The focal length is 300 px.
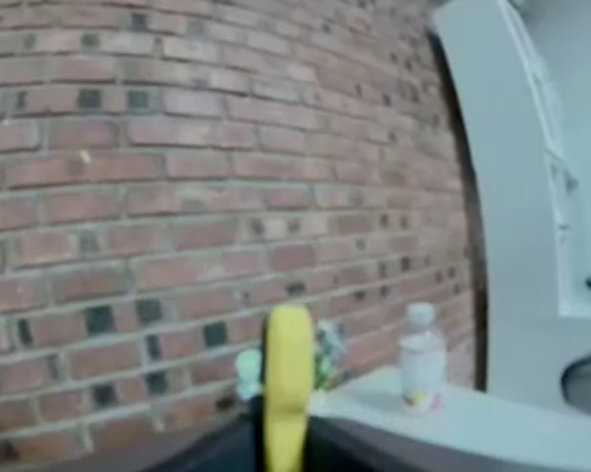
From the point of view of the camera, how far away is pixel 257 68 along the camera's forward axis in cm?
58.6

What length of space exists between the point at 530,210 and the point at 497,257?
19.1 cm

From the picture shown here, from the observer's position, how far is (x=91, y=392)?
0.35 metres

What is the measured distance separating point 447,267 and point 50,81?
1079 mm

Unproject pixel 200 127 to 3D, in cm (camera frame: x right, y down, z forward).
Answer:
(-16.3, -19.4, 50.1)

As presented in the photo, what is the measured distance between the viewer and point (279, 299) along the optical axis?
21.60 inches

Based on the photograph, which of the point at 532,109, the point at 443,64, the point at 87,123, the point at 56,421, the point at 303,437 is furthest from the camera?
the point at 443,64

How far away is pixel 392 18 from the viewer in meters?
0.93

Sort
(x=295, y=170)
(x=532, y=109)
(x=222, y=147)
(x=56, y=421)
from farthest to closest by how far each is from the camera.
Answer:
(x=532, y=109)
(x=295, y=170)
(x=222, y=147)
(x=56, y=421)

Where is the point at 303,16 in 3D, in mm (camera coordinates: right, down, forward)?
(27, -557, 682)

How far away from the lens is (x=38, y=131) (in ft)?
1.15

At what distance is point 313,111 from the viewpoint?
2.142 feet

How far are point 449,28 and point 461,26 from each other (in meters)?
0.05

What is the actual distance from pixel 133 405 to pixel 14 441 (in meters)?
0.20

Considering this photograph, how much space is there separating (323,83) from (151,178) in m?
0.47

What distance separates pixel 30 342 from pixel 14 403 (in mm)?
99

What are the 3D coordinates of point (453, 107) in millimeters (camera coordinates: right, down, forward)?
(617, -511, 1080)

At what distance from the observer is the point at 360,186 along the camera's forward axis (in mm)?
708

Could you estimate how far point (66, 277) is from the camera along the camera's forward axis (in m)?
0.36

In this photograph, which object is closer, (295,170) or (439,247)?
(295,170)

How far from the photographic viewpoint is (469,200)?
1050 mm

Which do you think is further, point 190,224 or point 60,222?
point 190,224

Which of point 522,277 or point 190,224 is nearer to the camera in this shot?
point 190,224
